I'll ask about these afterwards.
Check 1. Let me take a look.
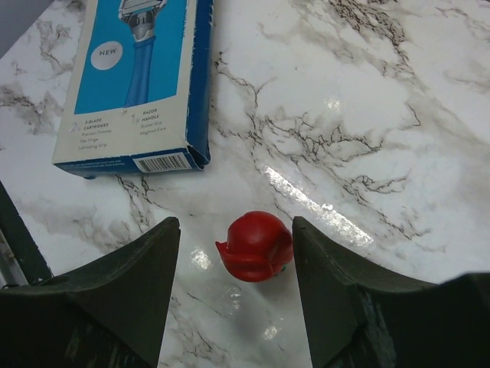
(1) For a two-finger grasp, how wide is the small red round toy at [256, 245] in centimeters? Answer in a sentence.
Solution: I'd say 3.5 cm.
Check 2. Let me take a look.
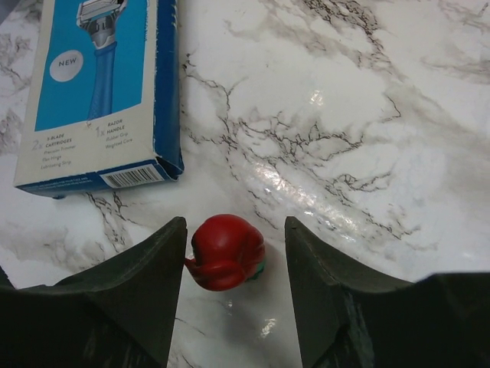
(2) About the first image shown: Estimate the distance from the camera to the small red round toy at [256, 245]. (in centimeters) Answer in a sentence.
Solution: The camera is 14.1 cm from the small red round toy at [256, 245].
